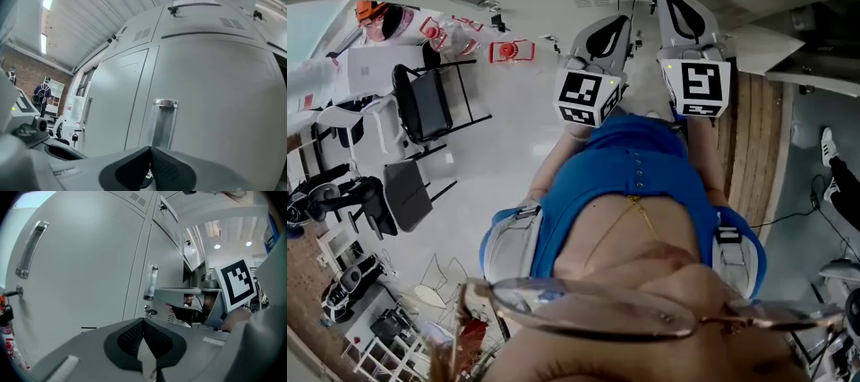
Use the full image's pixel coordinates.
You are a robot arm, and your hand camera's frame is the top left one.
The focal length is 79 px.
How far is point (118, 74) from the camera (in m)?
0.22
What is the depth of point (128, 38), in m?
0.27
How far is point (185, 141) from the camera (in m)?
0.10
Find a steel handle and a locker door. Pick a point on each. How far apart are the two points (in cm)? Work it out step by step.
Steel handle: at (164, 121), depth ≈ 12.5 cm
Locker door: at (214, 114), depth ≈ 9.4 cm
Offset across the image ≈ 6.9 cm
Depth offset = 12.5 - 9.4 = 3.1 cm
Straight-line distance = √(offset across the image² + depth offset²) = √(6.9² + 3.1²) = 7.6 cm
